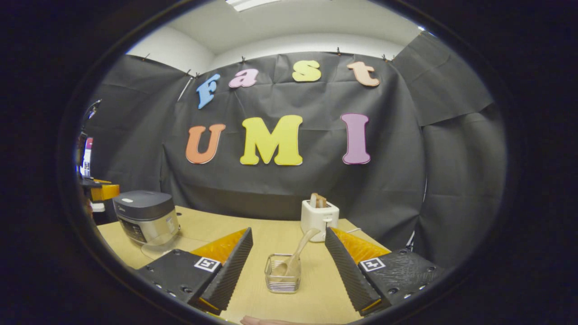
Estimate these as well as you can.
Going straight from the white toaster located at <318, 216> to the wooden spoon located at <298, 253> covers 0.245 m.
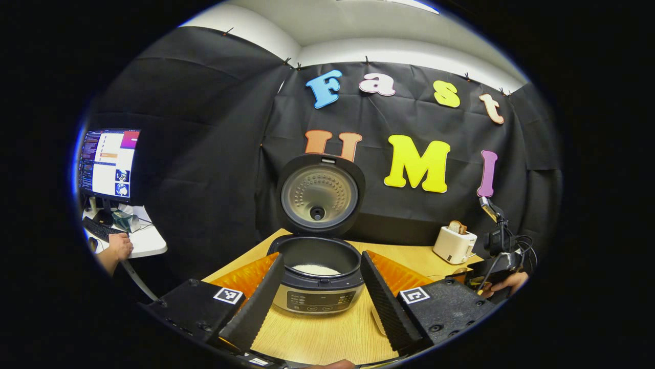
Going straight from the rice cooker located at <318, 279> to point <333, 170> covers 0.256 m.
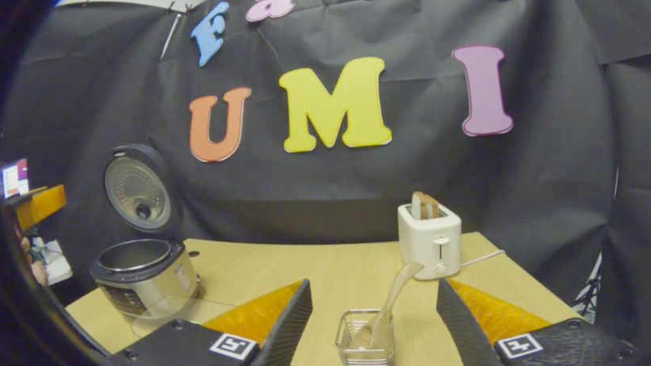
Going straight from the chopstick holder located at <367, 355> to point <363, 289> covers 0.295 m.
